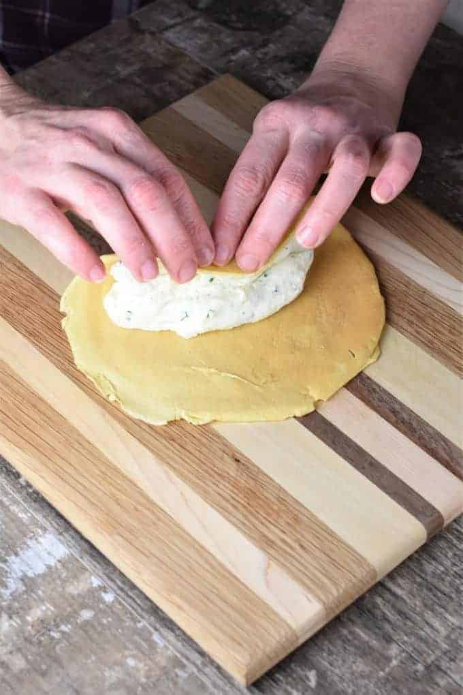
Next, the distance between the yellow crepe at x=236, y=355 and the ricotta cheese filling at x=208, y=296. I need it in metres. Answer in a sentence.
The distance of the yellow crepe at x=236, y=355 from the ricotta cheese filling at x=208, y=296 is about 0.034 m.

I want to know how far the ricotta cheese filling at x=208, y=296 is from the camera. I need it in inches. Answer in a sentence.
Relative to the camera, the ricotta cheese filling at x=208, y=296 sits at a depth of 29.7 in.

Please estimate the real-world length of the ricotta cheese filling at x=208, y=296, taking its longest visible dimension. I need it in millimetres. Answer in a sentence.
The overall length of the ricotta cheese filling at x=208, y=296 works out to 101 mm.

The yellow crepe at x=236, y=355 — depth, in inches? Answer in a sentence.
From the viewpoint of this photo, the yellow crepe at x=236, y=355 is 29.9 in away.

